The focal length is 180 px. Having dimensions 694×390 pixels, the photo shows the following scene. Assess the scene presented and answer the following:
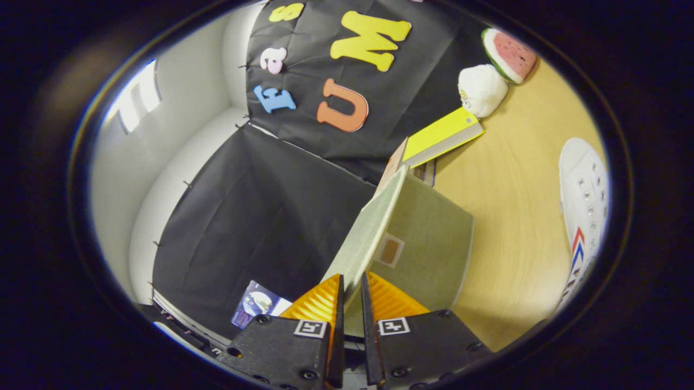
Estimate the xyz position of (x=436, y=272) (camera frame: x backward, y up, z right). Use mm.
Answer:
(-186, -109, 108)

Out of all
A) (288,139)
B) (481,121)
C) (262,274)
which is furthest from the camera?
(288,139)

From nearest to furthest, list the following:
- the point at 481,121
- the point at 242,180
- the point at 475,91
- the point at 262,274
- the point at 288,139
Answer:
the point at 475,91 → the point at 481,121 → the point at 262,274 → the point at 242,180 → the point at 288,139

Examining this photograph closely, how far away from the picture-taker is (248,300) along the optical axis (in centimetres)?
77.4

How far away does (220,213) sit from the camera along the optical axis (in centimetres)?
93.3

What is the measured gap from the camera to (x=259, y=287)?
0.849 meters

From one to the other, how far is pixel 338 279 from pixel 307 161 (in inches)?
44.92

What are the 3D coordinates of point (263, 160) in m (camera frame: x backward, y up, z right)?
(-1.122, 0.324, -0.644)

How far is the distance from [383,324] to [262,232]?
1090mm

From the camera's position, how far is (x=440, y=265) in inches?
7.59

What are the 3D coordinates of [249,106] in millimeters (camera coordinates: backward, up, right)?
(-1089, 908, -875)

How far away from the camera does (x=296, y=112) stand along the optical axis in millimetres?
994

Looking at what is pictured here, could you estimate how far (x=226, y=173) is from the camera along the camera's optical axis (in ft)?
3.392

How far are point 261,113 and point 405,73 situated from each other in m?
1.162

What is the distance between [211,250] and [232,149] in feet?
2.956

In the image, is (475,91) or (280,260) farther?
(280,260)

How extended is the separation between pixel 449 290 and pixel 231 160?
1.470 m

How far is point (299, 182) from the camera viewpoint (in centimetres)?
110.8

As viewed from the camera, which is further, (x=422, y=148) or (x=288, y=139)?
(x=288, y=139)

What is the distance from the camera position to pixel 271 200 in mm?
1043

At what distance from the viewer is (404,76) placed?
53.9 cm

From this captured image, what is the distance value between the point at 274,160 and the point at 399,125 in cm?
87.5

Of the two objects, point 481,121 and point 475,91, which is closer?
point 475,91
